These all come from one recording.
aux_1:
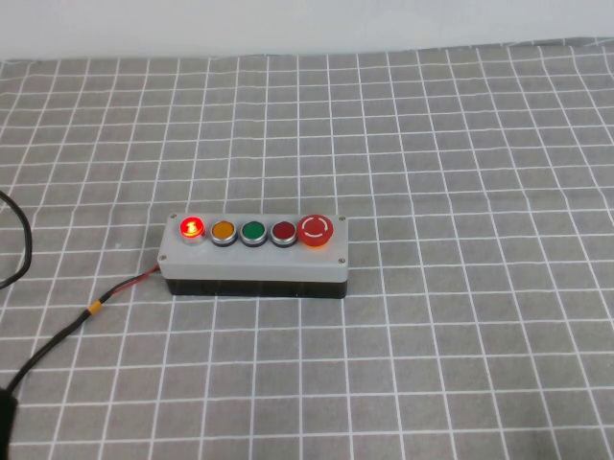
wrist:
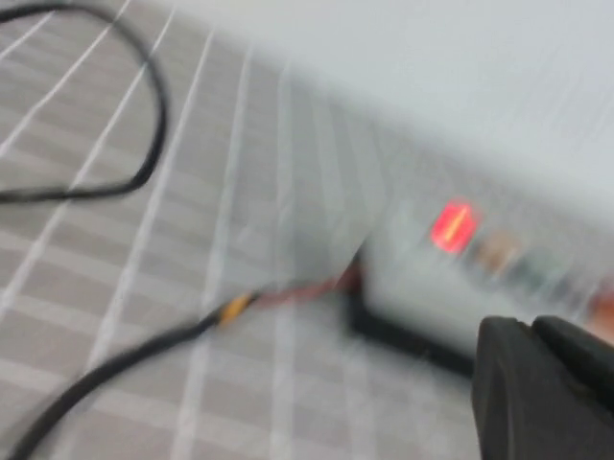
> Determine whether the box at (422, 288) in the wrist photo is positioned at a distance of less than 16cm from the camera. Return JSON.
{"estimate": false}
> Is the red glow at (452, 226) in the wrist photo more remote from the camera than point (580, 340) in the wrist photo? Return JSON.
{"estimate": true}
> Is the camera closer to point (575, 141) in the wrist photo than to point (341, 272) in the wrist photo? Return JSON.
{"estimate": false}
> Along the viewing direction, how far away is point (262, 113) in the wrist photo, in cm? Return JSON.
{"estimate_cm": 62.3}
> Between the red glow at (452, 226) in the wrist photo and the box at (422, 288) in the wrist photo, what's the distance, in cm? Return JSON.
{"estimate_cm": 4.8}
